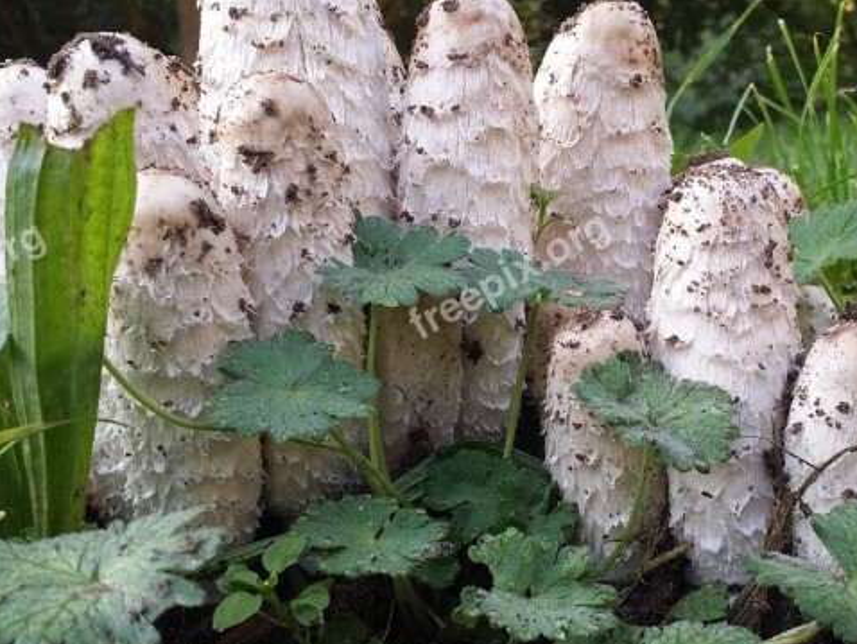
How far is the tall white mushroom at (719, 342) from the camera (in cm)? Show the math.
Opposite edges: (727, 157), (727, 585)
Physical span ≈ 10.2 cm
Span in the image = 585 − 157 = 428 px
Focal length ≈ 1250 px
Distance = focal length × physical span / span in the image = 1250 × 10.2 / 428 = 29.8 cm
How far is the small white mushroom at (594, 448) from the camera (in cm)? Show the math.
Opposite edges: (583, 313), (621, 580)
Physical span ≈ 6.5 cm
Span in the image = √((621 − 583)² + (580 − 313)²) = 270 px
Distance = focal length × physical span / span in the image = 1250 × 6.5 / 270 = 30.1 cm
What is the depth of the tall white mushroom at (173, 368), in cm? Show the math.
Opposite edges: (180, 172), (143, 516)
Physical span ≈ 7.5 cm
Span in the image = √((180 − 143)² + (516 − 172)²) = 346 px
Distance = focal length × physical span / span in the image = 1250 × 7.5 / 346 = 27.1 cm
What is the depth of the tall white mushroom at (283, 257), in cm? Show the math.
Opposite edges: (260, 73), (333, 496)
Physical span ≈ 9.9 cm
Span in the image = √((333 − 260)² + (496 − 73)²) = 429 px
Distance = focal length × physical span / span in the image = 1250 × 9.9 / 429 = 28.8 cm
